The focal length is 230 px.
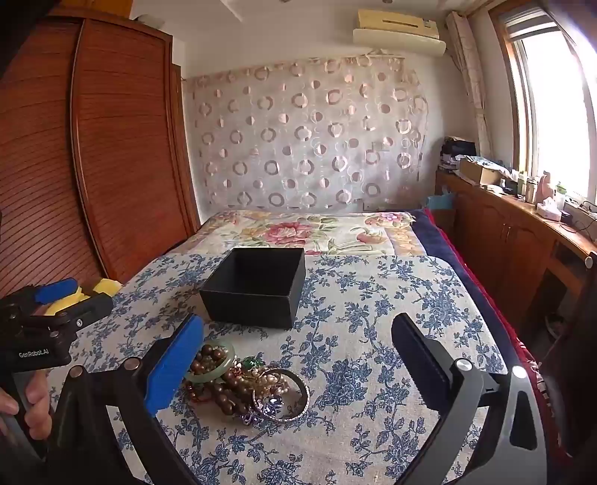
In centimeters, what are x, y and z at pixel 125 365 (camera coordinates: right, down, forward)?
(-6.1, 4.1, 5.7)

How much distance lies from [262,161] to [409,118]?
145.8 centimetres

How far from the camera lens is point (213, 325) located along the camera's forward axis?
0.306m

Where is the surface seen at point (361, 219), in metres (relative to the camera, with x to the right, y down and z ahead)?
(0.397, -0.202, 1.373)

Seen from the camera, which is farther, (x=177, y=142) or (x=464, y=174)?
(x=464, y=174)

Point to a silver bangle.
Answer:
(281, 396)

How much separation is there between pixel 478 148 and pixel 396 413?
2.182 meters

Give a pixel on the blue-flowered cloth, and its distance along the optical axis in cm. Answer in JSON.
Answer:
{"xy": [373, 317], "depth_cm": 29.8}

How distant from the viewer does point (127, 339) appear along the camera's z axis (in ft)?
0.893

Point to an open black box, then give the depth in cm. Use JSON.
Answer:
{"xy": [257, 287], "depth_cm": 38.7}

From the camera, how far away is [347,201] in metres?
2.152

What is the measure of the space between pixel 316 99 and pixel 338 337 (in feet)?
6.829

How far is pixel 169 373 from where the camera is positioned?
69 mm

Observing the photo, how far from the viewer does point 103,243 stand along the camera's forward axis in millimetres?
730

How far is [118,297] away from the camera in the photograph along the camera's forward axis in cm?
37.1

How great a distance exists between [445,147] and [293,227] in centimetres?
167.3

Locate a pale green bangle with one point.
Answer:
[214, 368]

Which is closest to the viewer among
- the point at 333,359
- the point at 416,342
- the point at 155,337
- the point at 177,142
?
the point at 416,342

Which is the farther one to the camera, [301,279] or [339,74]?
[339,74]

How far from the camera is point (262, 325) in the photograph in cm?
30.0

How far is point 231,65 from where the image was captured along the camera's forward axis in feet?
5.343
